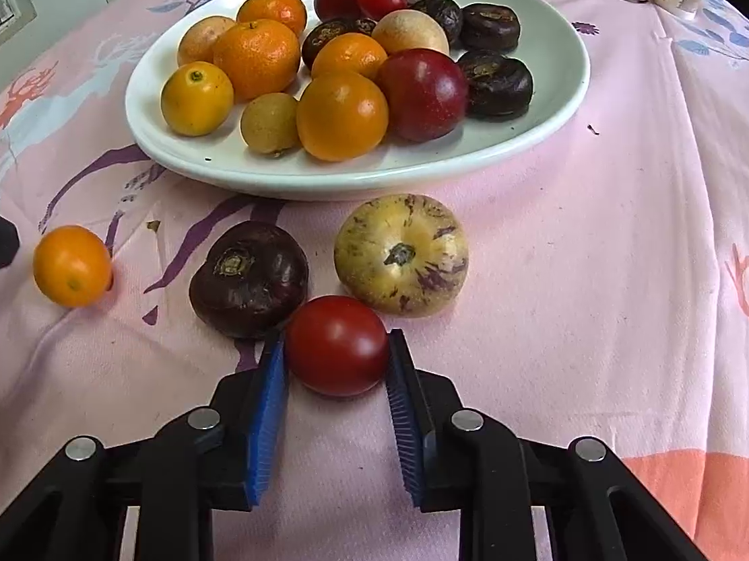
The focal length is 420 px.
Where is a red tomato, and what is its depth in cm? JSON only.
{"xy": [336, 342], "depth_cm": 10.9}
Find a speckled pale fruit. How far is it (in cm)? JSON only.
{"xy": [400, 247], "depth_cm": 11.6}
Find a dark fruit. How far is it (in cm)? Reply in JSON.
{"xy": [501, 83], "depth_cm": 16.5}
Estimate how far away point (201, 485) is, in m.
0.063
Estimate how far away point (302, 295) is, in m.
0.134
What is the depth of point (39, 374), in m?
0.136
